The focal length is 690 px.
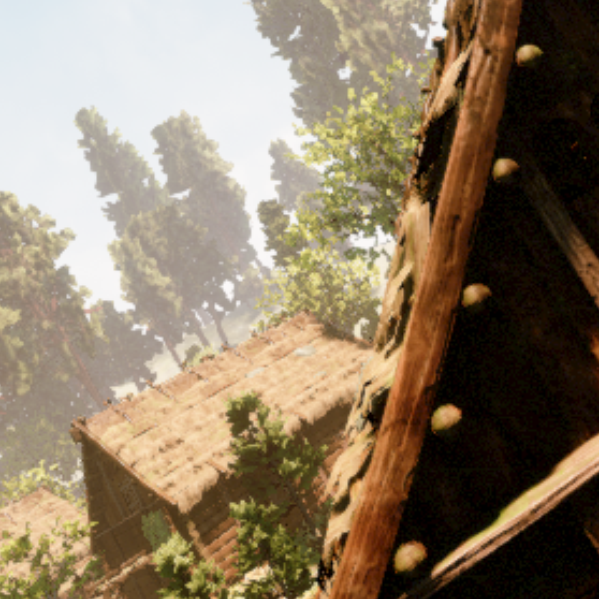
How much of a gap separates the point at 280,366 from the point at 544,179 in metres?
28.5

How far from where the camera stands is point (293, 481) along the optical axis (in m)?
29.7

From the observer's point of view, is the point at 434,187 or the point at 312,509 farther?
the point at 312,509

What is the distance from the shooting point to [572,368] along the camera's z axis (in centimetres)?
542

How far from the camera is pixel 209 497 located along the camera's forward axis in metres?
27.9

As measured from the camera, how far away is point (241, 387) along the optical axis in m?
32.3

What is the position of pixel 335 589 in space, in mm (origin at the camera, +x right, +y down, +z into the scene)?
(300, 1853, 4966)

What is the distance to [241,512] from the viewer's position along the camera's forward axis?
62.2 feet

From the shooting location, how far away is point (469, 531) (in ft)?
17.2

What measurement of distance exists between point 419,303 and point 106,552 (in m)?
31.3

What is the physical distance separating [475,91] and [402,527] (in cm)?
334

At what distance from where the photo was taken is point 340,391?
1248 inches

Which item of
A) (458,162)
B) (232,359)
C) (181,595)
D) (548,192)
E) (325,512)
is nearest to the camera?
(458,162)

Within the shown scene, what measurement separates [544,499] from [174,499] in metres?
23.4

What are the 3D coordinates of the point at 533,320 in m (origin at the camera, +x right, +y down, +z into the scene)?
(1.93, 0.16, 5.48)

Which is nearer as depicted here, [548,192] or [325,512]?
[548,192]

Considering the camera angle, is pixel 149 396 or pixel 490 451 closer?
pixel 490 451

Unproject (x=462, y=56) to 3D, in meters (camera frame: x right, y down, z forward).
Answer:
(1.42, -2.10, 5.55)

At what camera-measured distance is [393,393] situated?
501 cm

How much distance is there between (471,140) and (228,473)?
2451cm

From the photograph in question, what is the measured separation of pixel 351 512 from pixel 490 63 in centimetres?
356

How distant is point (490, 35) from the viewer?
5136mm

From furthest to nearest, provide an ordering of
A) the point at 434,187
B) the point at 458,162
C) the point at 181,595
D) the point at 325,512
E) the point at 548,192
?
the point at 325,512
the point at 181,595
the point at 434,187
the point at 548,192
the point at 458,162
